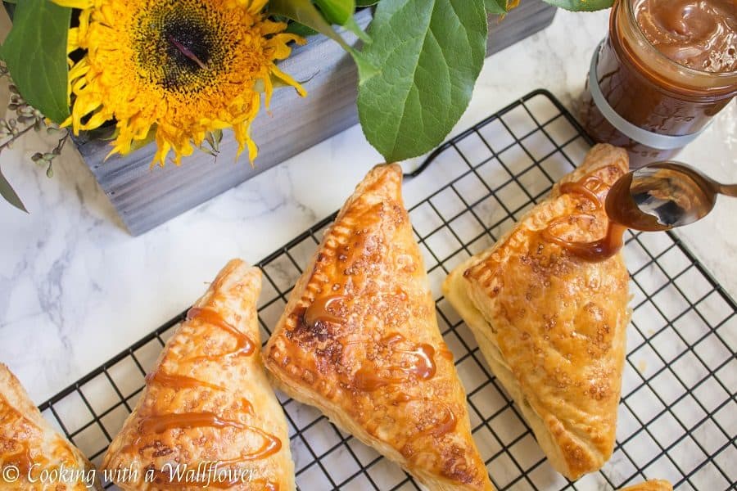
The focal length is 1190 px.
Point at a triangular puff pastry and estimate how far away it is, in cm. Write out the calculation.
Pixel: (556, 317)
Opposite edges: (553, 186), (558, 471)
Size in the image = sqrt((558 - 553)**2 + (471 - 186)**2) = 285 px
Physical size ~ 13.5 cm
Depth = focal length * physical size / size in the image = 1190 * 13.5 / 285 = 56.4 cm
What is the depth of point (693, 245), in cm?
62.7
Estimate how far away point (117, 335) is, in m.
0.584
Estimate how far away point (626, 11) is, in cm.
54.4
